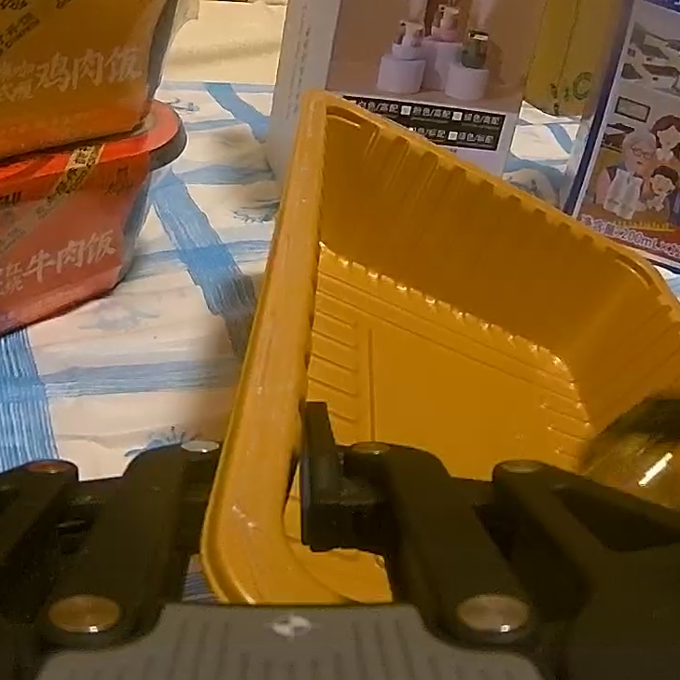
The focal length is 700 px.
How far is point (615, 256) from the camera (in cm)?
33.9
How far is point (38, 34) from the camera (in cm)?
24.5
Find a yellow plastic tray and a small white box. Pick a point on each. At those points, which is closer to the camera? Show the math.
Yellow plastic tray: pixel (456, 320), depth ≈ 35.1 cm
Small white box: pixel (420, 29), depth ≈ 38.8 cm
Comparison: 35.1 < 38.8
Closer to the camera: yellow plastic tray
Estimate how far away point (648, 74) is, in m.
0.437
